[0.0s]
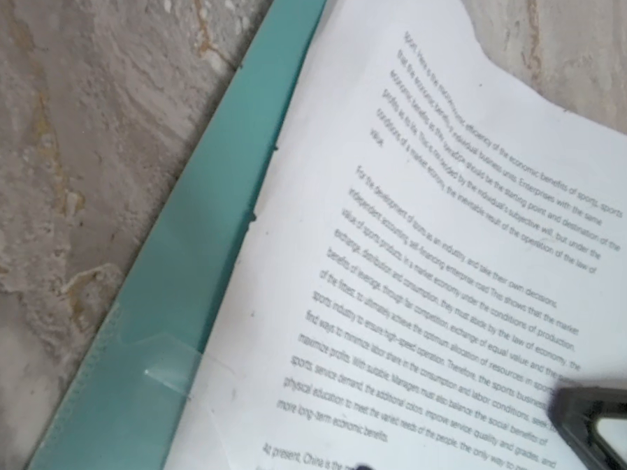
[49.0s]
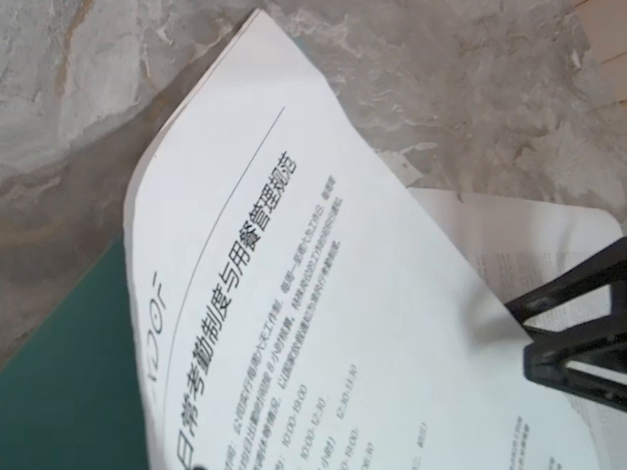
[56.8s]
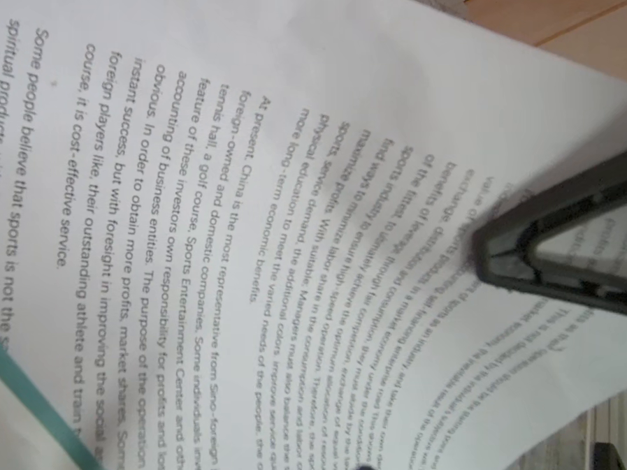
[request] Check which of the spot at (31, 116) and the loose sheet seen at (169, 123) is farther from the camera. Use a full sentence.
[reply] Of the spot at (31, 116) and the loose sheet seen at (169, 123), the one sitting further away is the loose sheet seen at (169, 123).
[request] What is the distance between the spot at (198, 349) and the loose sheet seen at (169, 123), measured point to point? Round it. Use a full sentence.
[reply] The estimated distance from the loose sheet seen at (169, 123) to the spot at (198, 349) is 0.06 m.
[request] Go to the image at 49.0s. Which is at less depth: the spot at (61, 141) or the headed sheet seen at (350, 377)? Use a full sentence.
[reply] Between the spot at (61, 141) and the headed sheet seen at (350, 377), the one that comes first in depth is the spot at (61, 141).
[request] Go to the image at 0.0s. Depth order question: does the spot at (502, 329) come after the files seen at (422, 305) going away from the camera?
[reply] Yes
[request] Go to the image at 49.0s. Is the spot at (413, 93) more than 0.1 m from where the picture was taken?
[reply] Yes
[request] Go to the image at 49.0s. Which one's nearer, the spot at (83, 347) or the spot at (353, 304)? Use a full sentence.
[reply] Comparing the spot at (83, 347) with the spot at (353, 304), the nearer to the camera is the spot at (83, 347).
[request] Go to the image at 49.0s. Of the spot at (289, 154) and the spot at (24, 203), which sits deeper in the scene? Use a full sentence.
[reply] Between the spot at (24, 203) and the spot at (289, 154), the one that lies farther from the camera is the spot at (289, 154).
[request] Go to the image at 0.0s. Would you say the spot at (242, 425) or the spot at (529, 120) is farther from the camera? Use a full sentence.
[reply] Between the spot at (529, 120) and the spot at (242, 425), the one that lies farther from the camera is the spot at (529, 120).
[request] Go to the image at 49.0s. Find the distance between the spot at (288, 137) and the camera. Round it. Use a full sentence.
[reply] The picture puts the spot at (288, 137) at a depth of 0.19 m.
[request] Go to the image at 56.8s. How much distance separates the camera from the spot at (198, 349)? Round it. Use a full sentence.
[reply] From where the picture was taken, the spot at (198, 349) is about 0.13 m away.
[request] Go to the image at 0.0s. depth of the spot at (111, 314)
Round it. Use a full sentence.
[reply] The spot at (111, 314) sits 0.10 m from the camera.
